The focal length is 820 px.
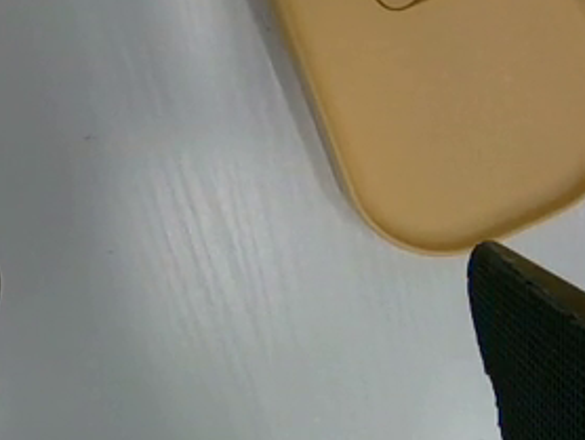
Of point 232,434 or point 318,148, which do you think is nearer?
point 318,148

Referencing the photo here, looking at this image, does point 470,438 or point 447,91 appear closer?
point 447,91

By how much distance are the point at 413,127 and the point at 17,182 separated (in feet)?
0.413

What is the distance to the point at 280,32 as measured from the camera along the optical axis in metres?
0.249

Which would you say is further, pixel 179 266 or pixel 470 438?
pixel 470 438

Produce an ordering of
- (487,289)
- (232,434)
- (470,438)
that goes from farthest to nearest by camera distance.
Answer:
1. (470,438)
2. (232,434)
3. (487,289)

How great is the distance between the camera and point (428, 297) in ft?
0.961

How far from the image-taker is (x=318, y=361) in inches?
11.45

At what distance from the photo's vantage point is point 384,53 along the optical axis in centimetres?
25.6

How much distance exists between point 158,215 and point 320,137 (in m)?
0.057

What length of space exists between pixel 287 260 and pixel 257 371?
4.1cm

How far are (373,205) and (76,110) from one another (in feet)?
0.327

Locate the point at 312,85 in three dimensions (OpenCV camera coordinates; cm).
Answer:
(0.6, -4.1, 24.9)

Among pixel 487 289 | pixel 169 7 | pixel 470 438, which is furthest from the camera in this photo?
pixel 470 438

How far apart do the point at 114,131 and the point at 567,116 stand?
0.147m

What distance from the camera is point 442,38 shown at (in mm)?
259

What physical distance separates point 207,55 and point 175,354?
10.1 cm

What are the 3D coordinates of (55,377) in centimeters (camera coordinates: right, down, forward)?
(-7.9, 5.2, 27.1)

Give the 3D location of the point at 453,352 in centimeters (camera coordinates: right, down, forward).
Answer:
(5.6, 4.7, 30.3)

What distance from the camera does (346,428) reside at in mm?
303

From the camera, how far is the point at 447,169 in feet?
0.896

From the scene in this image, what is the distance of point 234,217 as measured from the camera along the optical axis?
0.267 meters

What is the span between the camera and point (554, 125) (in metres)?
0.276
